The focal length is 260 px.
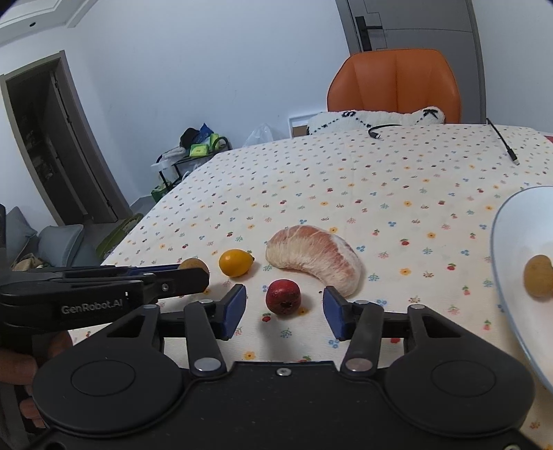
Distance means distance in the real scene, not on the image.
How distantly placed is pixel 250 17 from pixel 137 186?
199.7cm

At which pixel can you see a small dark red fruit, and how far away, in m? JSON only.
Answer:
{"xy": [282, 297], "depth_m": 0.161}

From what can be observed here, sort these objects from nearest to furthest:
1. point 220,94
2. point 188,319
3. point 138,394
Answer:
point 138,394 → point 188,319 → point 220,94

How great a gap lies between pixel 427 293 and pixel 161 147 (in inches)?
92.34

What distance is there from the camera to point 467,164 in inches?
9.99

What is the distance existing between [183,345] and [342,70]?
94.0cm

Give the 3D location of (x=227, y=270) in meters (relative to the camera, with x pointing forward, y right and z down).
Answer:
(0.208, -0.047, 0.035)

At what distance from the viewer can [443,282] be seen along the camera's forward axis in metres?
0.152

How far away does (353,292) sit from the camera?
17.0cm

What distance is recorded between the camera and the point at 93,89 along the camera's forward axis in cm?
175.4

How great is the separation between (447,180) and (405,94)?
644 millimetres

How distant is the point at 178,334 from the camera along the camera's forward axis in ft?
0.272

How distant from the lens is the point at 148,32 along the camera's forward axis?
1.371m

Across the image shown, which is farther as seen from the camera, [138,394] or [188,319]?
[188,319]

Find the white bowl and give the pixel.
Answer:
(508, 263)

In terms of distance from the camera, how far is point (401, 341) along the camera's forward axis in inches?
5.12

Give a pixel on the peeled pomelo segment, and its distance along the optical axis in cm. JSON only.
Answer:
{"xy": [316, 254], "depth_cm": 19.0}

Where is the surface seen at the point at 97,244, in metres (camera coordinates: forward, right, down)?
(2.158, -1.928, 0.174)

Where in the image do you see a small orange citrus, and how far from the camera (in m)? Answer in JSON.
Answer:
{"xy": [236, 262], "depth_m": 0.207}

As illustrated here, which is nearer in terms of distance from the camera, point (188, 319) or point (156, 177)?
point (188, 319)

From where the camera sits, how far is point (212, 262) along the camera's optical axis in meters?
0.240
